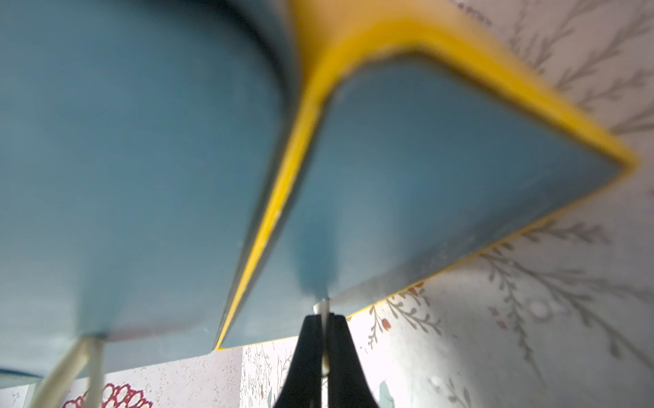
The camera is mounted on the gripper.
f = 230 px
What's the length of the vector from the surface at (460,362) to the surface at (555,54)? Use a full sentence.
Measured point to point, the surface at (460,362) and the surface at (555,54) are 98 mm apart.
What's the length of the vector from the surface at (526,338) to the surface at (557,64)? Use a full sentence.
Measured point to point, the surface at (526,338) and the surface at (557,64) are 74 mm apart.
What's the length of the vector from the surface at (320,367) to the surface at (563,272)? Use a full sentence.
Measured point to point, the surface at (320,367) and the surface at (563,272) are 72 mm apart.
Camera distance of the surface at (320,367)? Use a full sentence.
The camera depth at the surface at (320,367) is 69 mm.
